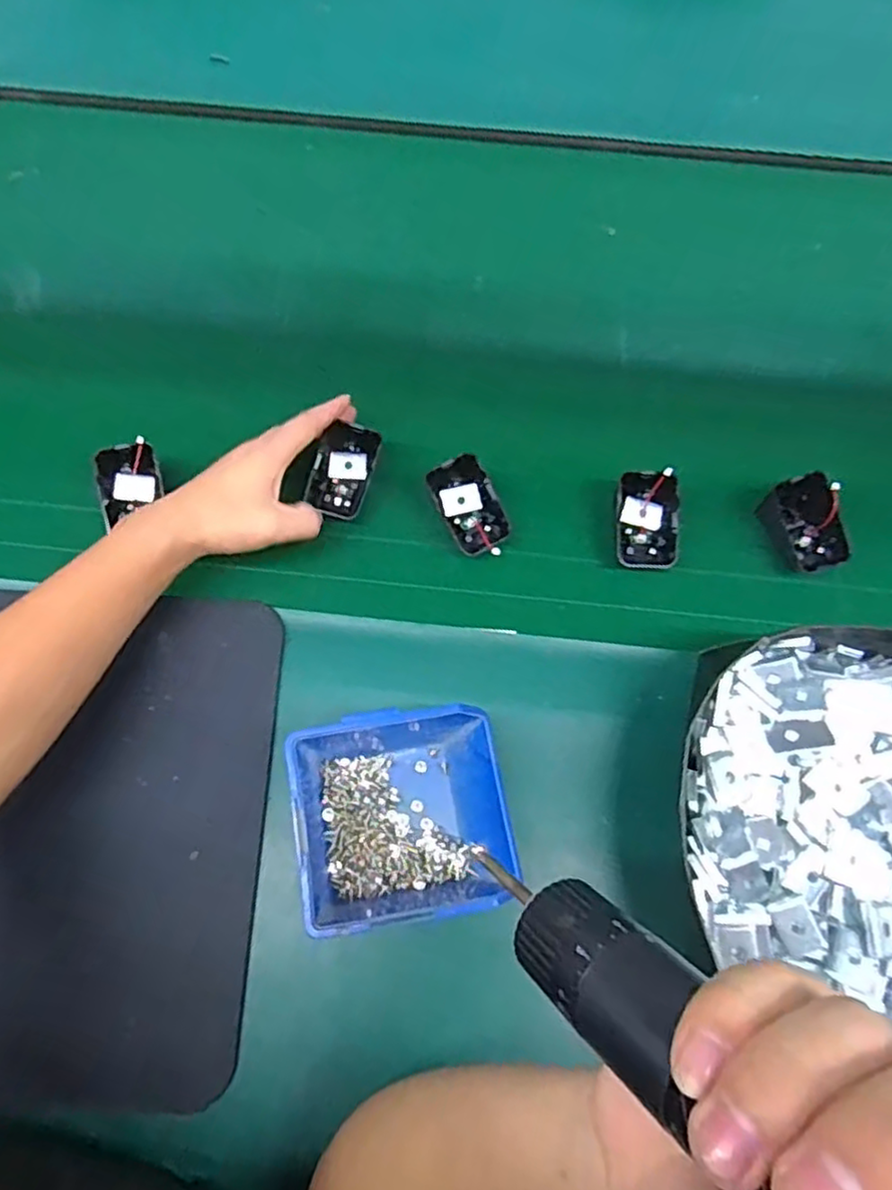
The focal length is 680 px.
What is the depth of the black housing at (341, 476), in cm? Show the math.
Edges: (353, 423), (328, 518)
Physical size ≈ 7.3 cm
Apparent size = √((353 - 328)² + (518 - 423)²) = 98 px
Distance from the camera = focal length · physical size / apparent size = 680 · 7.3 / 98 = 50.7 cm
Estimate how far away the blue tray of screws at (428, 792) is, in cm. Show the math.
Edges: (293, 834), (505, 798)
Physical size ≈ 13.0 cm
Apparent size = √((505 - 293)² + (834 - 798)²) = 215 px
Distance from the camera = focal length · physical size / apparent size = 680 · 13.0 / 215 = 41.1 cm
